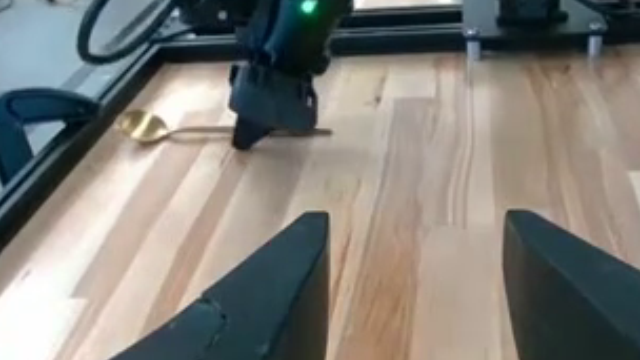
When pixel (508, 91) and pixel (30, 43) are compared by distance to the camera, the closer is pixel (508, 91).
Of pixel (180, 306) and pixel (308, 249), the one in front from the camera's view is pixel (308, 249).
In this image, the depth of pixel (472, 323) is roughly 14 inches.
The straight-line distance between pixel (508, 91) and pixel (472, 323) is 10 inches.
